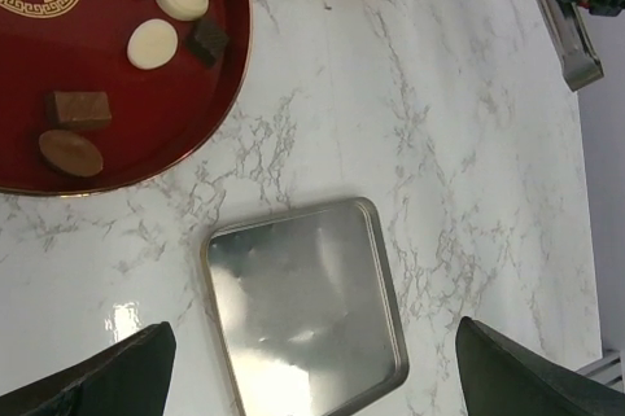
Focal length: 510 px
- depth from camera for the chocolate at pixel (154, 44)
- 34.2 centimetres.
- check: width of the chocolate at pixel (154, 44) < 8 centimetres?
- Yes.
